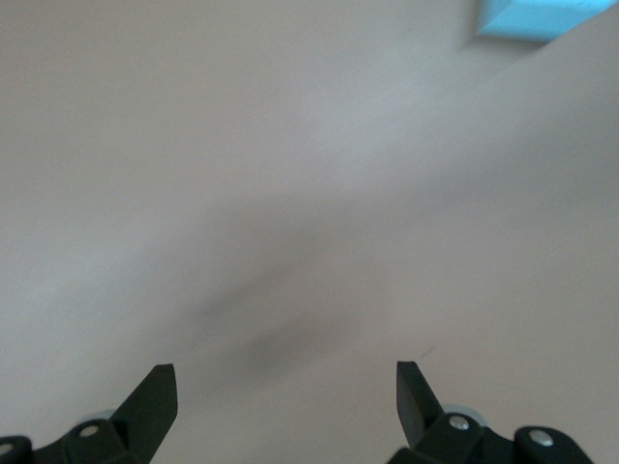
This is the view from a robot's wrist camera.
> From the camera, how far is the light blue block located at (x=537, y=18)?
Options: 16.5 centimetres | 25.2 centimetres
25.2 centimetres
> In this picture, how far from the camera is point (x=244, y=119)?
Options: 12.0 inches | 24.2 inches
12.0 inches
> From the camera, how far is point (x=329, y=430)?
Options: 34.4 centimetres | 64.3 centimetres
34.4 centimetres
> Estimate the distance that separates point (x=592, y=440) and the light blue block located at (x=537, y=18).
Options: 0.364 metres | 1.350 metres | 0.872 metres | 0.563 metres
0.364 metres
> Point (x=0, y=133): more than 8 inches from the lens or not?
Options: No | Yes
Yes
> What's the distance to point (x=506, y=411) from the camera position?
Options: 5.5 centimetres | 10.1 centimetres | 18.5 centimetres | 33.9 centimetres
33.9 centimetres
